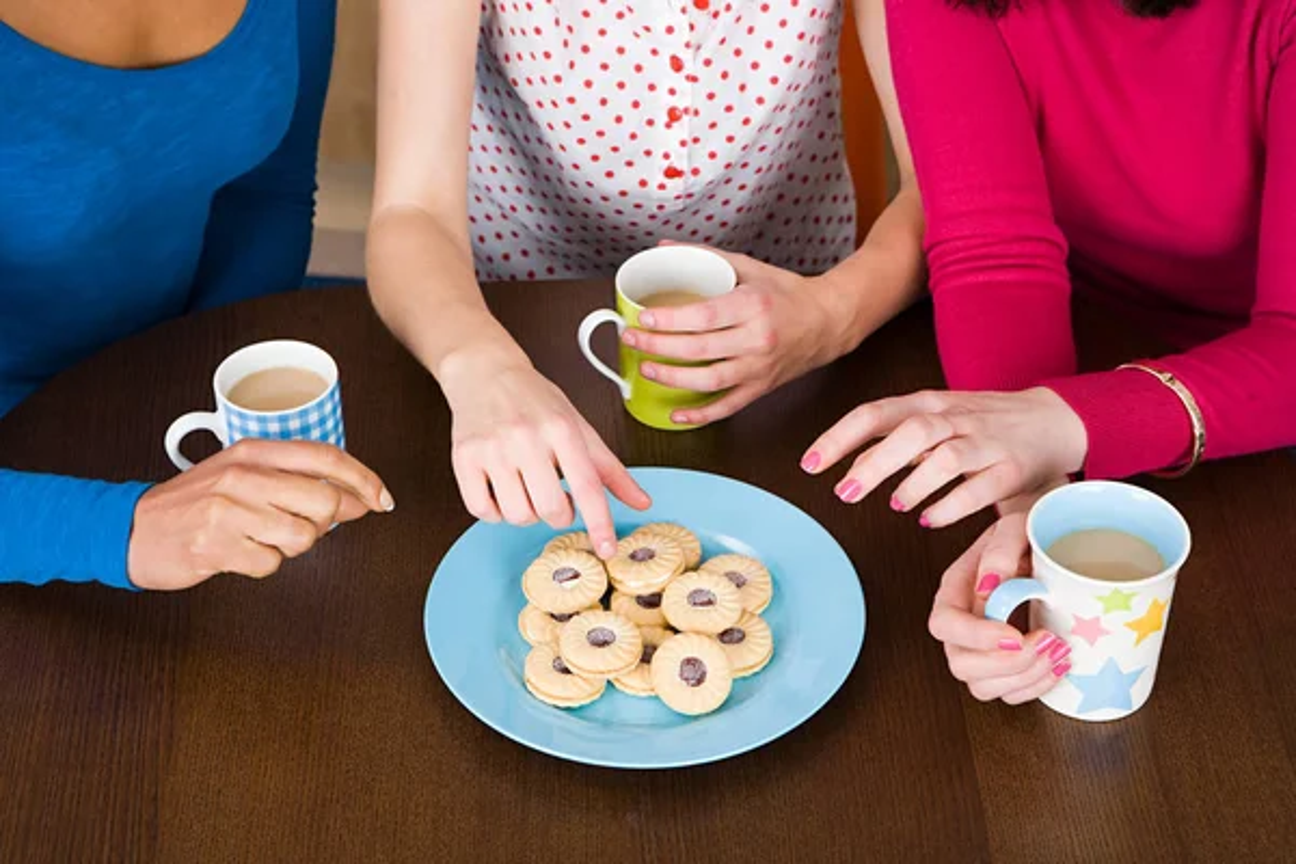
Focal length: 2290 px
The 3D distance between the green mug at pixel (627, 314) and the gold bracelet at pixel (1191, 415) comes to 1 ft.
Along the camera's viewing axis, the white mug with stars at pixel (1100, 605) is 4 ft out.
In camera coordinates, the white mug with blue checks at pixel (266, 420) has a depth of 4 ft.
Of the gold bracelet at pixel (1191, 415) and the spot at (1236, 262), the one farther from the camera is the spot at (1236, 262).
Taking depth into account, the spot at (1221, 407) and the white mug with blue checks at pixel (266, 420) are 2 ft apart.
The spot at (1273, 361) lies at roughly 5 ft from the camera.
